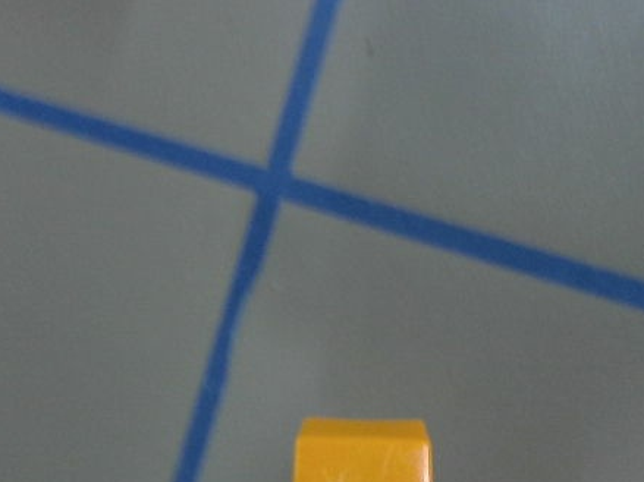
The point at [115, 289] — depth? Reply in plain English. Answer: Approximately 26.1 cm.
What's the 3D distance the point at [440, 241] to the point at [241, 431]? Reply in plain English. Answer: Looks like 10.3 cm.
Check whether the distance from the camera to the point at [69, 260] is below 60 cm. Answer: Yes.
